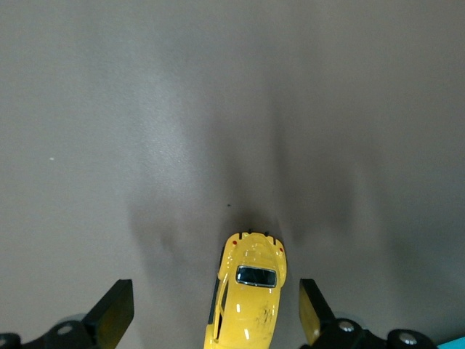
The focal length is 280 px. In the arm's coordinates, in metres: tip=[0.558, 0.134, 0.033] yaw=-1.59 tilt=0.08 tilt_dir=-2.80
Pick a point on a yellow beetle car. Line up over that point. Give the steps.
Yellow beetle car: pixel (251, 279)
Going straight down, the gripper lands at: (218, 268)
Error right in the image ≈ 0.020 m
Error up in the image ≈ -0.001 m
Image right, in the arm's axes = (cos(yaw), sin(yaw)) = (cos(-1.59), sin(-1.59)) = (-0.019, -1.000)
Image up, in the arm's axes = (-sin(yaw), cos(yaw)) = (1.000, -0.019)
Move = error right × image right + error up × image up = 0.020 × (-0.019, -1.000) + (-0.001) × (1.000, -0.019) = (-0.001, -0.020) m
Target = tip + move = (0.558, 0.134) + (-0.001, -0.020) = (0.557, 0.114) m
Distance to move = √((-0.001)² + (-0.020)²) = 0.02002 m
Lined up to begin with (within 0.02 m)? 0.02002 ≥ 0.02, so no
